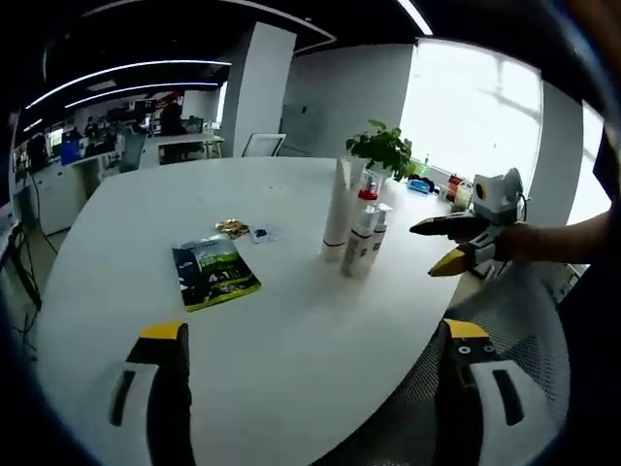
Query: Depth reading at point (192, 102)?
Result: ~376 cm
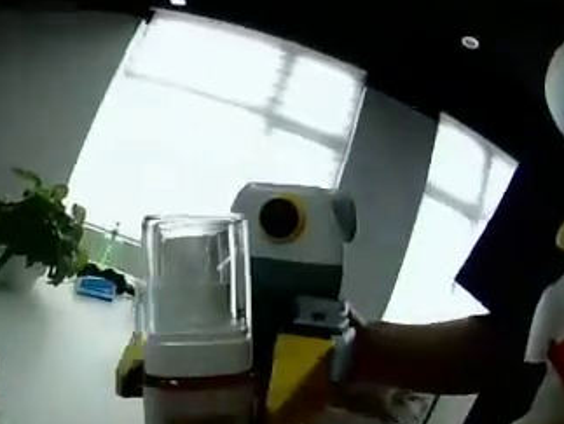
Query: Depth reading at point (283, 140)?
Result: ~259 cm
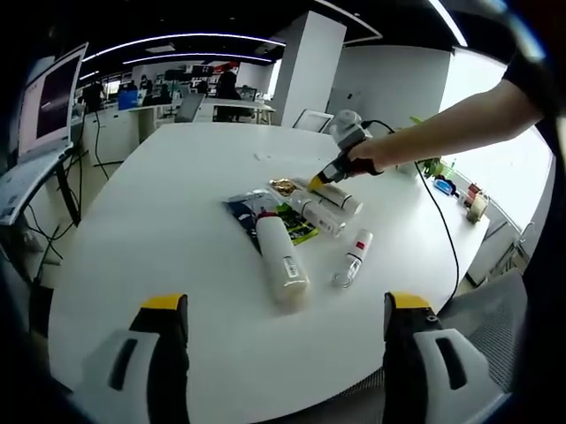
Query: Depth reading at point (348, 66)?
Result: ~277 cm
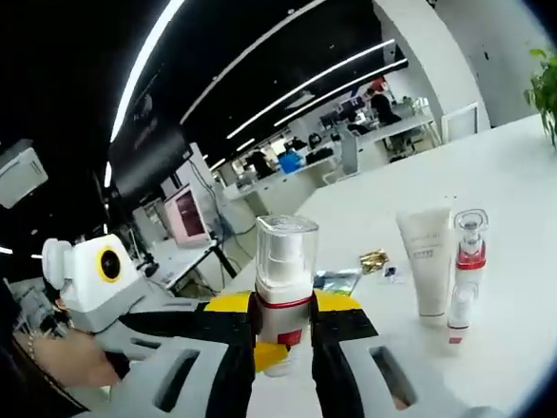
Query: Depth reading at point (450, 230)?
Result: ~14 cm
